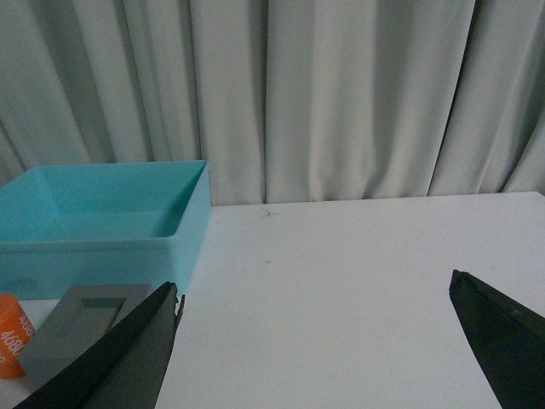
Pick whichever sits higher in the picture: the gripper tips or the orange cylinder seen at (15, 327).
The gripper tips are higher in the picture.
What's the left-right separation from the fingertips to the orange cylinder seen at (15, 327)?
27.1cm to the left to line up with the orange cylinder seen at (15, 327).
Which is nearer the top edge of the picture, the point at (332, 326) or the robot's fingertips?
The robot's fingertips are closer to the top edge than the point at (332, 326).
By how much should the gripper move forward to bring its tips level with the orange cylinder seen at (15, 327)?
Roughly 15.9cm ahead of the tips.
